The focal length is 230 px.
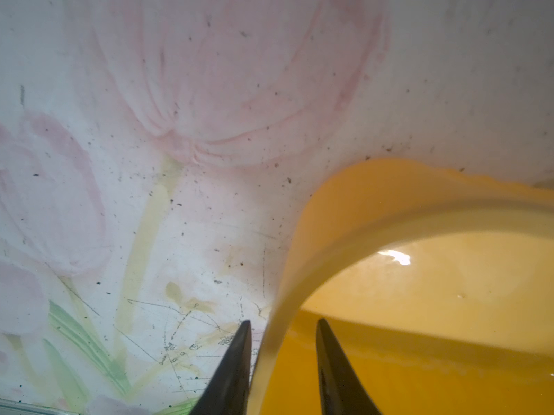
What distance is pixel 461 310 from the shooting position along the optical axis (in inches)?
5.84

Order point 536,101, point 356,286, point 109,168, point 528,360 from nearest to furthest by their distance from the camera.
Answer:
point 536,101 < point 109,168 < point 356,286 < point 528,360

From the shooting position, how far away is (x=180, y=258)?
0.486ft

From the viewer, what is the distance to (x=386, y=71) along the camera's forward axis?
0.091m

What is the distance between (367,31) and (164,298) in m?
0.186

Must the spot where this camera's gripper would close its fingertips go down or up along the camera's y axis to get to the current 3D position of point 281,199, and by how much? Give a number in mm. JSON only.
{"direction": "up", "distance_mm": 52}

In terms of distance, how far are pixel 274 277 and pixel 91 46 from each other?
13.8 cm

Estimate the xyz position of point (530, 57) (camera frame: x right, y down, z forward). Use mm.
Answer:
(98, -54, 85)

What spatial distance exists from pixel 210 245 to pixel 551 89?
17.3cm

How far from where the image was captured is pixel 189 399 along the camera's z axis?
0.239 meters

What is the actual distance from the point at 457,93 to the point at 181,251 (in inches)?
6.25

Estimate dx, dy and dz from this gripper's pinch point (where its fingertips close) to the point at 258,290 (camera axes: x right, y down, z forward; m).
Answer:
(-0.016, 0.003, 0.061)

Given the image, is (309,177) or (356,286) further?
(356,286)

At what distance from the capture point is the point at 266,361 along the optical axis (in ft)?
0.266

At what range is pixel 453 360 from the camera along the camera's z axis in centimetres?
17.2

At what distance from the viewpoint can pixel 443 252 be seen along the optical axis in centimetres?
12.7

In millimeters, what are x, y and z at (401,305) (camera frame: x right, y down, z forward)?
(81, 60, 150)

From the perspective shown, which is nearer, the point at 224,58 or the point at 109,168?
the point at 224,58

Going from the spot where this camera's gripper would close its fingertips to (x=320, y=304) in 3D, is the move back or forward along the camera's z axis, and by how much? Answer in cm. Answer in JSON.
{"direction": "forward", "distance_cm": 5.9}

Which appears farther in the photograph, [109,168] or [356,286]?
[356,286]

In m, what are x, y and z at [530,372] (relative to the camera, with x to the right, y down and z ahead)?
(0.191, 0.116, 0.170)

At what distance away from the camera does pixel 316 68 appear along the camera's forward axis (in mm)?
93

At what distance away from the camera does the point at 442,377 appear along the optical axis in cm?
17.0

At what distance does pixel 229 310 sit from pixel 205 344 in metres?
0.048

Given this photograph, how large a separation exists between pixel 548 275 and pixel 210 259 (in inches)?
7.83

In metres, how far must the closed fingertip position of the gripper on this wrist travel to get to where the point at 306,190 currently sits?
0.062

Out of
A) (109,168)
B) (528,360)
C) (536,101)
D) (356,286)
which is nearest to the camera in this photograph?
(536,101)
